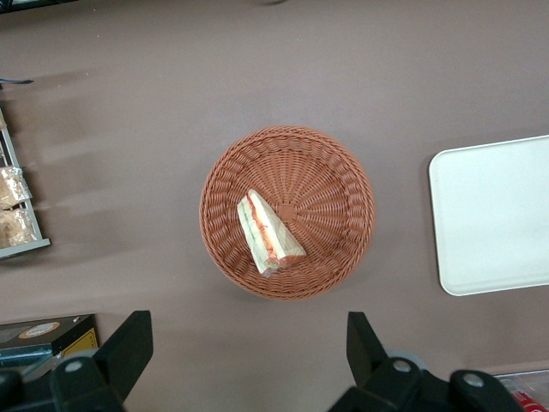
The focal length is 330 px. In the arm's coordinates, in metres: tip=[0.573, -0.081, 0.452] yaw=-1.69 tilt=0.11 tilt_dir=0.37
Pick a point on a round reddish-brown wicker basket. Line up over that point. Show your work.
Round reddish-brown wicker basket: at (315, 184)
Where the gripper would land: (280, 227)
Error right in the picture ≈ 0.059 m
Error up in the picture ≈ 0.068 m
Picture right, in the arm's axes = (cos(yaw), sin(yaw)) = (cos(-1.69), sin(-1.69)) = (-0.119, -0.993)
Picture up, in the arm's axes = (-sin(yaw), cos(yaw)) = (0.993, -0.119)
Move = error right × picture right + error up × picture up = 0.059 × (-0.119, -0.993) + 0.068 × (0.993, -0.119) = (0.061, -0.067) m
Goal = tip + move = (0.573, -0.081) + (0.061, -0.067) = (0.634, -0.148) m
Length of the move = √(0.061² + (-0.067)²) = 0.091 m
Lined up before moving (within 0.02 m)? 0.091 ≥ 0.02, so no
